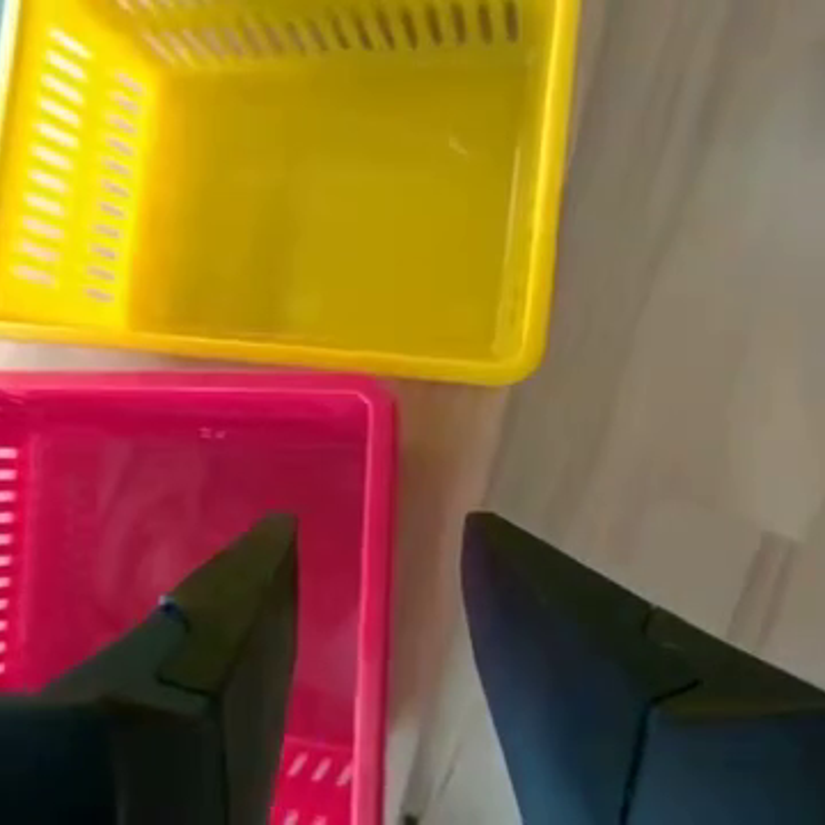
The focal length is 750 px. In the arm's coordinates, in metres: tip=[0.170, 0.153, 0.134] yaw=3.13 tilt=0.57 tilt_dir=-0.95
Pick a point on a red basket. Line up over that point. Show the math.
Red basket: pixel (118, 576)
Going straight down, the gripper lands at: (516, 519)
Error right in the image ≈ -0.138 m
Error up in the image ≈ -0.022 m
Image right, in the arm's axes = (cos(yaw), sin(yaw)) = (cos(3.13), sin(3.13)) = (-1.000, 0.012)
Image up, in the arm's axes = (-sin(yaw), cos(yaw)) = (-0.012, -1.000)
Move = error right × image right + error up × image up = -0.138 × (-1.000, 0.012) + (-0.022) × (-0.012, -1.000) = (0.138, 0.020) m
Target = tip + move = (0.170, 0.153) + (0.138, 0.020) = (0.308, 0.173) m
Distance to move = √(0.138² + 0.020²) = 0.139 m
Lined up already (within 0.02 m)? 0.139 ≥ 0.02, so no
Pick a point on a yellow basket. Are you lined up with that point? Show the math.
Yellow basket: pixel (278, 184)
Going straight down, the gripper lands at: (516, 519)
Error right in the image ≈ -0.074 m
Error up in the image ≈ 0.115 m
Image right, in the arm's axes = (cos(yaw), sin(yaw)) = (cos(3.13), sin(3.13)) = (-1.000, 0.012)
Image up, in the arm's axes = (-sin(yaw), cos(yaw)) = (-0.012, -1.000)
Move = error right × image right + error up × image up = -0.074 × (-1.000, 0.012) + 0.115 × (-0.012, -1.000) = (0.073, -0.116) m
Target = tip + move = (0.170, 0.153) + (0.073, -0.116) = (0.243, 0.037) m
Distance to move = √(0.073² + (-0.116)²) = 0.137 m
Lined up (within 0.02 m)? 0.137 ≥ 0.02, so no
